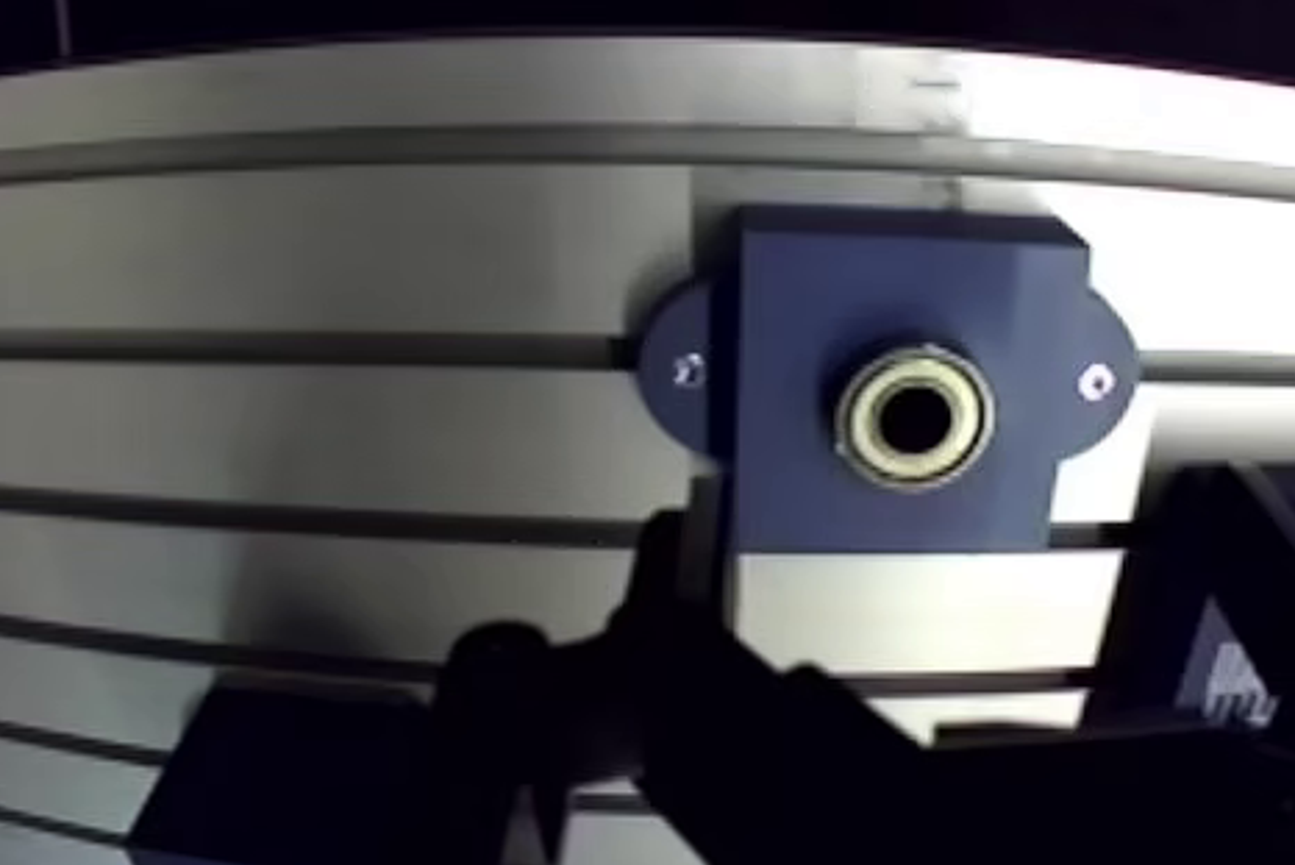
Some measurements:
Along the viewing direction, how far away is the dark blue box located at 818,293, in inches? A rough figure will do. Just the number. 9
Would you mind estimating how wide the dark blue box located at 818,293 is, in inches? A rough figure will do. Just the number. 3
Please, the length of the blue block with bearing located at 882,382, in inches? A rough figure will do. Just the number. 5
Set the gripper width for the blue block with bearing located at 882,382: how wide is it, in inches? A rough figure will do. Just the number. 3
